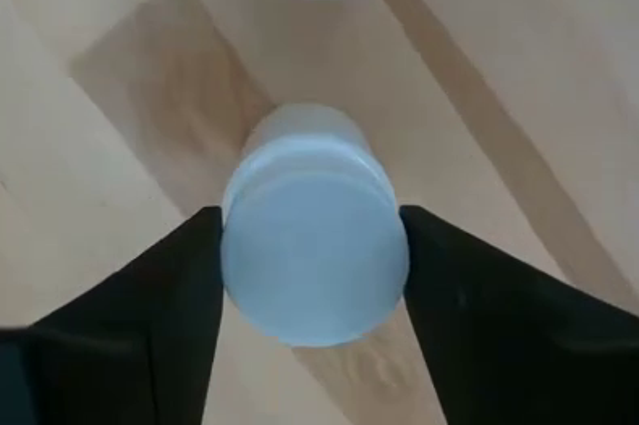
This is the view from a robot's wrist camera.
[request] how far is the round cap off the gripper centerline, left or right? Give it in millimeters.
[reply] left 2
